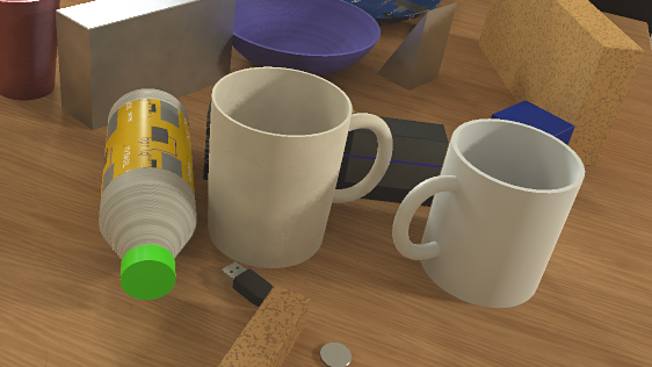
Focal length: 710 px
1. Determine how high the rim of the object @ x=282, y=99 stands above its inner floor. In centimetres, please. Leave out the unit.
9
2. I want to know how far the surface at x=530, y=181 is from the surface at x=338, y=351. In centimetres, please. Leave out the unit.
18
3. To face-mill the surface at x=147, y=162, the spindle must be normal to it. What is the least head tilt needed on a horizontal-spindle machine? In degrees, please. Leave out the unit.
89
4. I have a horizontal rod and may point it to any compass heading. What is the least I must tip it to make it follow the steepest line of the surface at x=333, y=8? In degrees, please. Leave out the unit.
62
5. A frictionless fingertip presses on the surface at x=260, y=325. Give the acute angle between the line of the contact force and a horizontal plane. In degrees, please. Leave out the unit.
90
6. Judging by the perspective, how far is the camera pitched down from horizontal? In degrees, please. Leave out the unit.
35
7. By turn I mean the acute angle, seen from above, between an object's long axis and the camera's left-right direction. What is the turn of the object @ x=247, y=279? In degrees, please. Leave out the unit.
40
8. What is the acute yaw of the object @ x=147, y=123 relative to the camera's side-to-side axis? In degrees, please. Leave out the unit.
78
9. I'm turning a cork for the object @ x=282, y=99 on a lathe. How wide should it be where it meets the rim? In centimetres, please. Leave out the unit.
8
